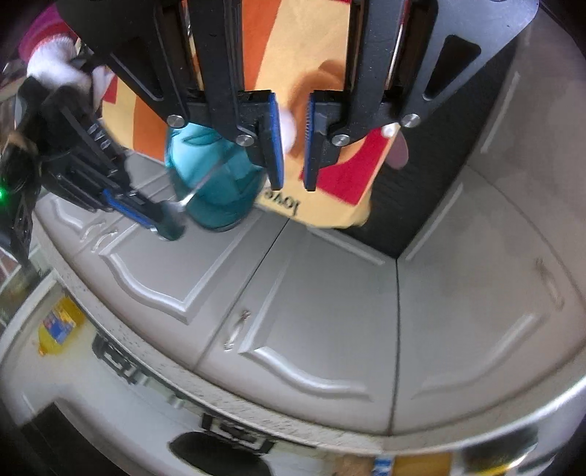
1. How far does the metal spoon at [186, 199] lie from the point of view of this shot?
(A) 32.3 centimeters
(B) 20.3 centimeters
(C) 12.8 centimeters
(B)
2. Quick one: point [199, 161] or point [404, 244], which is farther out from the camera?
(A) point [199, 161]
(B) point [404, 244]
(B)
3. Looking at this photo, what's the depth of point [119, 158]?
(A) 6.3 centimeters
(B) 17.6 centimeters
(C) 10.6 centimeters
(C)
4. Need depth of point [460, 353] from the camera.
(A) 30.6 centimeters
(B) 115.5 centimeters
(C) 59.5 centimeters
(A)
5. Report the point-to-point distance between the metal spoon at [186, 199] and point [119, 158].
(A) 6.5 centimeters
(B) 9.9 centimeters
(B)
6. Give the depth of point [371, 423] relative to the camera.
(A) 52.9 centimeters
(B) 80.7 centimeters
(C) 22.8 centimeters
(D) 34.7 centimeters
(D)
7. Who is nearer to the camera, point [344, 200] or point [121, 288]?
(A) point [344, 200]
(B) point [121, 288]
(A)
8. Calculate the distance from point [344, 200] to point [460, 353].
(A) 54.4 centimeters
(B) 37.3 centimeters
(B)
